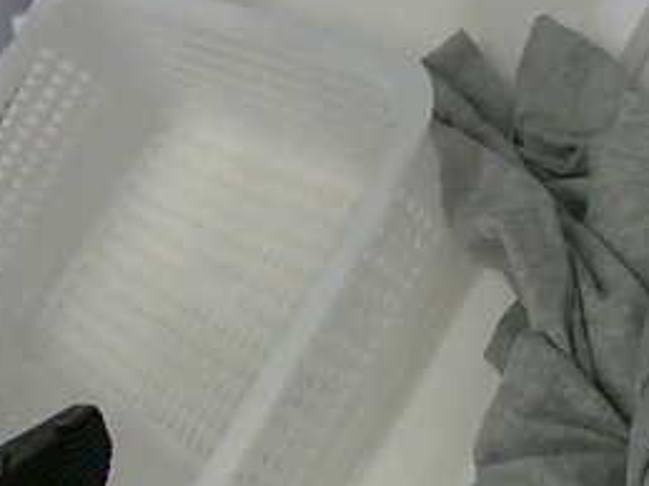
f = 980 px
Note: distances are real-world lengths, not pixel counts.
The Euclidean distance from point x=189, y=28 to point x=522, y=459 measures 31.7 centimetres.
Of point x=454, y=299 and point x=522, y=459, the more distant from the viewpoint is point x=454, y=299.
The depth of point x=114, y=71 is 66.8 centimetres.
